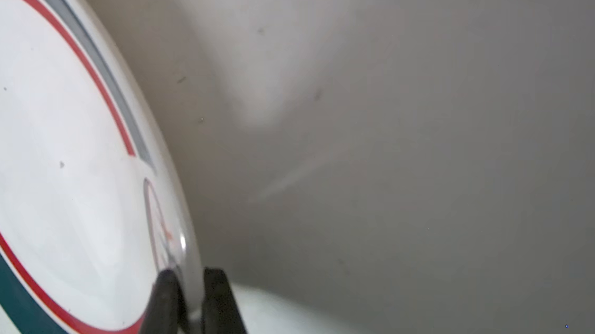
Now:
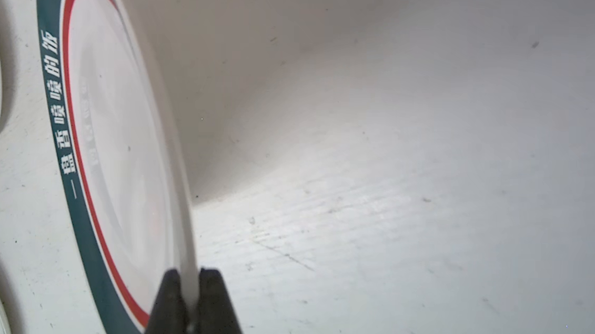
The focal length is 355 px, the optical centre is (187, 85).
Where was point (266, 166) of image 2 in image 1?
hidden
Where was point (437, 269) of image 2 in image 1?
out of view
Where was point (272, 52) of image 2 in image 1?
[178, 101]
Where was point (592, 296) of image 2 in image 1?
out of view
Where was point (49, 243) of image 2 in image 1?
out of view
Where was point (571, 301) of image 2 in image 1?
out of view
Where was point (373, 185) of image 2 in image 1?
out of view
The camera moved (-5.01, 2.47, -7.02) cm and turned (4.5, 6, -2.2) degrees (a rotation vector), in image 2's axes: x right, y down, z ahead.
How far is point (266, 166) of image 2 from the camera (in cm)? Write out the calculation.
Match in image 1: hidden, so can't triangulate
Estimated depth: about 17.3 cm
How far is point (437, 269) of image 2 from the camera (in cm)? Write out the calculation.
Match in image 1: out of view, so can't triangulate
Estimated depth: about 14.4 cm
